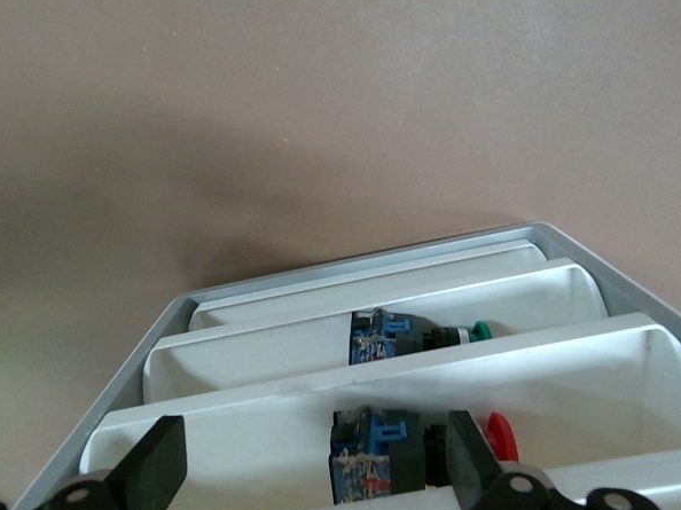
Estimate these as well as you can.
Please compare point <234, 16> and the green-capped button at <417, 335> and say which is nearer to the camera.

the green-capped button at <417, 335>

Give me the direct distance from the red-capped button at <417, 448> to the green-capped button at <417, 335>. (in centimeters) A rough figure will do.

7 centimetres

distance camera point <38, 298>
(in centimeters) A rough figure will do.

36 centimetres

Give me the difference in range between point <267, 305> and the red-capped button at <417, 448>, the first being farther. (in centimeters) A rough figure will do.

15 centimetres

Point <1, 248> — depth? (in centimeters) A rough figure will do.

34 centimetres

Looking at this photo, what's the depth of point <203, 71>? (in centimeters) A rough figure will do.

29 centimetres

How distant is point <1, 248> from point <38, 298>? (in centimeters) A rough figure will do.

5 centimetres

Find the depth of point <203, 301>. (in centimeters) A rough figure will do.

34 centimetres

